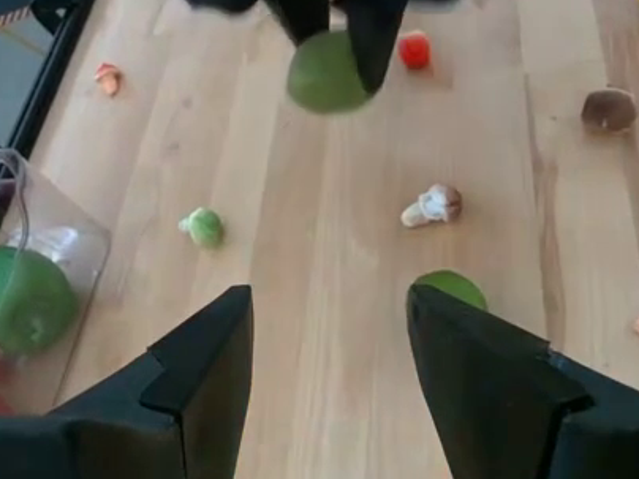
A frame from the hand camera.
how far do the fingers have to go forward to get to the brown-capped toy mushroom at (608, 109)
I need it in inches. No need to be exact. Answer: The brown-capped toy mushroom at (608, 109) is 8 inches ahead.
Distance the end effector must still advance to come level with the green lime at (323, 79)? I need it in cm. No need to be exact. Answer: 21 centimeters.
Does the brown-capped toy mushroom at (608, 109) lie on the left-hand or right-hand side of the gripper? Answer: I'm going with right.
